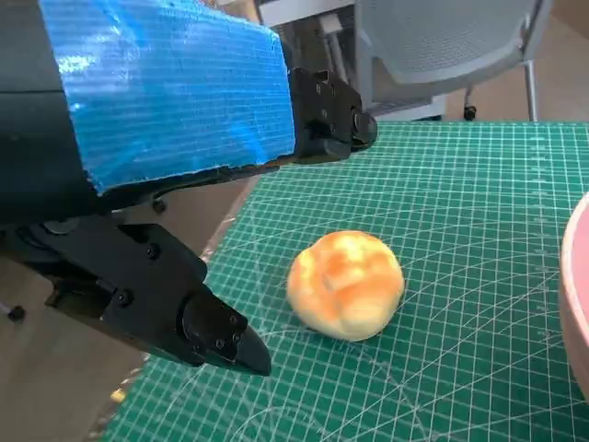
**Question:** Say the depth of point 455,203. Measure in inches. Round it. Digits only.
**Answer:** 12

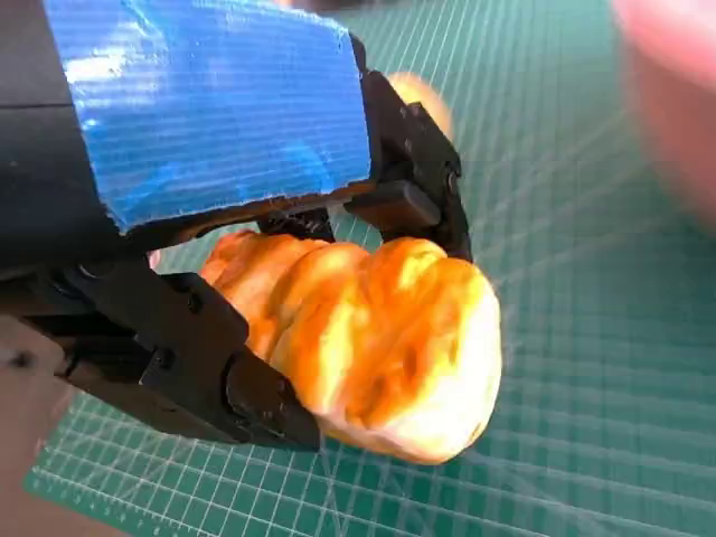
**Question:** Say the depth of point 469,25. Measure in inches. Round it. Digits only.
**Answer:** 13

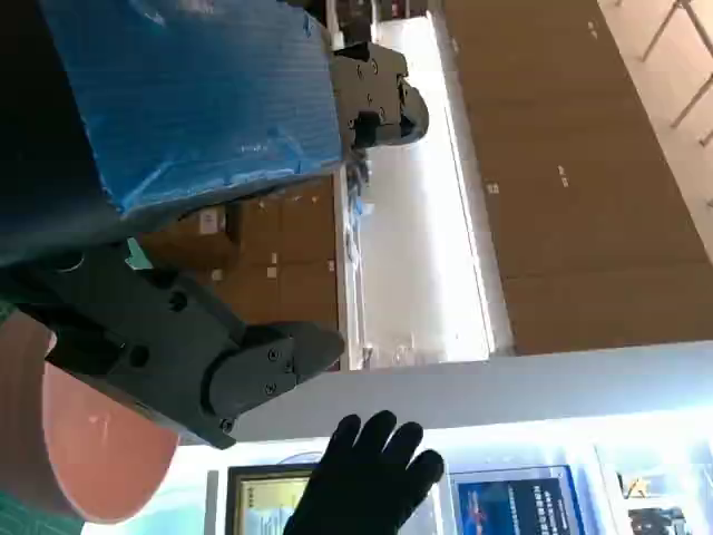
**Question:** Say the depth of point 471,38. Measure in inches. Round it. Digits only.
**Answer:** 89

